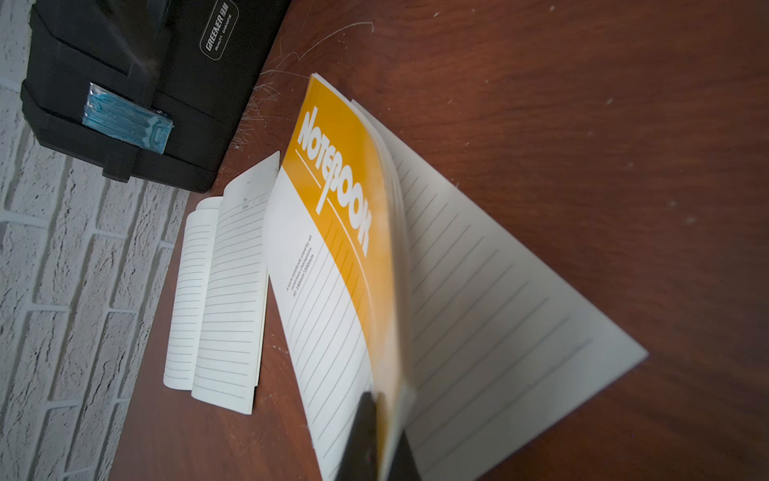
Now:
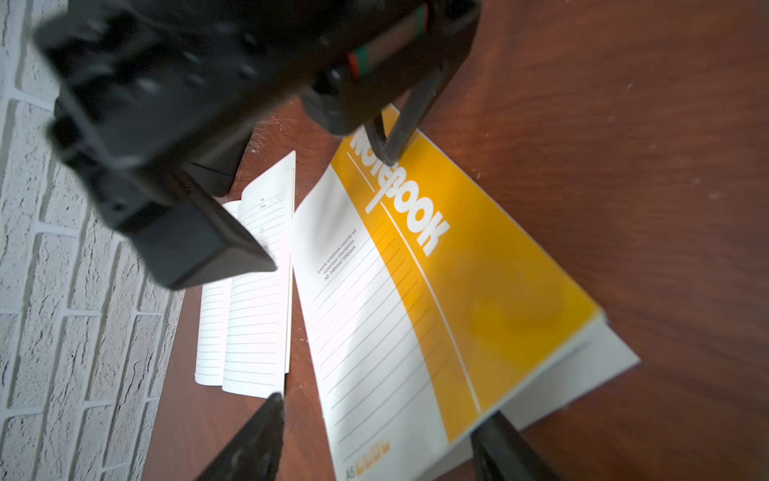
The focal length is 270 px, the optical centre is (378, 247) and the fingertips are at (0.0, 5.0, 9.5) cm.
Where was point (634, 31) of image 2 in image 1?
[617, 43]
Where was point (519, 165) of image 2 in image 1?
[497, 177]
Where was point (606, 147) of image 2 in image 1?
[584, 163]
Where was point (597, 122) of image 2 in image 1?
[576, 137]
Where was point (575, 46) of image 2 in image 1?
[557, 56]
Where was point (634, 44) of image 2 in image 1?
[616, 57]
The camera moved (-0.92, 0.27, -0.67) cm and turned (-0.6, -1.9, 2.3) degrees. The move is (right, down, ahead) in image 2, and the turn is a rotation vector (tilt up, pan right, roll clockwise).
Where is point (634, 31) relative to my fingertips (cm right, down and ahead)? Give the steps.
Match in image 1: (617, 43)
Lens distortion: small
With the camera's turn undone = (617, 43) rotated by (0.6, 1.9, -2.3) degrees = (627, 22)
Disparity in y = 22 - 31 = -9 px, too small to triangulate
Estimated depth ~ 9.8 cm
Right of the camera ~ 9.3 cm
Down from the camera ~ -7.4 cm
Offset = (right, down, depth) - fingertips = (9.3, -7.4, 9.8) - (0.0, 5.0, 9.5) = (9.3, -12.4, 0.3) cm
Between the fingers? no
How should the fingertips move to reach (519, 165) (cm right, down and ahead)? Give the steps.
Match in image 1: (497, 177)
Lens distortion: small
With the camera's turn undone = (497, 177) rotated by (0.6, 1.9, -2.3) degrees = (505, 168)
Disparity in x = 505 - 519 = -14 px
Pixels from centre = 505 - 378 = 127 px
Depth = (focal length * move right - pixels from centre * move ahead) / disparity = (270 * (-0.92) - 127 * (-0.67)) / (-14) = (-248.4 - (-85.09)) / (-14) = -163.31 / (-14) = 11.7 cm
Right of the camera ~ 6.2 cm
Down from the camera ~ -3.3 cm
Offset = (right, down, depth) - fingertips = (6.2, -3.3, 11.7) - (0.0, 5.0, 9.5) = (6.2, -8.3, 2.2) cm
Between the fingers? no
